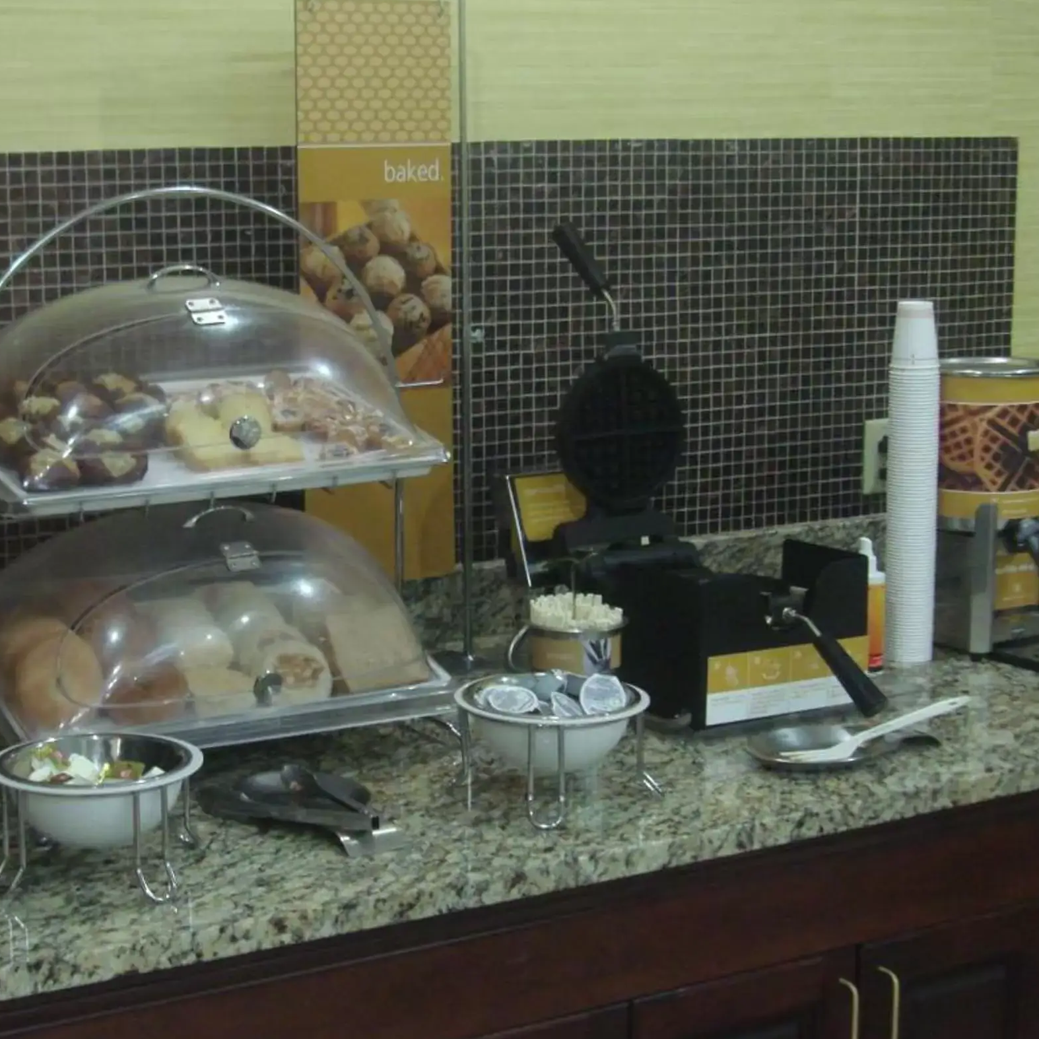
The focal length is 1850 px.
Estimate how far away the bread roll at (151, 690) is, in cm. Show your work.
Edges: (105, 712), (187, 684)
Real size ≈ 8.5 cm
Apparent size = √((187 − 105)² + (712 − 684)²) = 87 px
Depth = focal length × real size / apparent size = 1850 × 8.5 / 87 = 180.7 cm
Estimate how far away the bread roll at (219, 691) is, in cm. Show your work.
Edges: (186, 680), (253, 680)
Real size ≈ 6.7 cm
Apparent size = 253 − 186 = 67 px
Depth = focal length × real size / apparent size = 1850 × 6.7 / 67 = 185.0 cm
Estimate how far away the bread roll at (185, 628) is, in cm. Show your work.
Edges: (138, 605), (232, 660)
Real size ≈ 10.9 cm
Apparent size = √((232 − 138)² + (660 − 605)²) = 109 px
Depth = focal length × real size / apparent size = 1850 × 10.9 / 109 = 185.0 cm
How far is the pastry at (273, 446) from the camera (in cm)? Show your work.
Edges: (242, 449), (304, 450)
Real size ≈ 6.2 cm
Apparent size = √((304 − 242)² + (450 − 449)²) = 62 px
Depth = focal length × real size / apparent size = 1850 × 6.2 / 62 = 185.0 cm
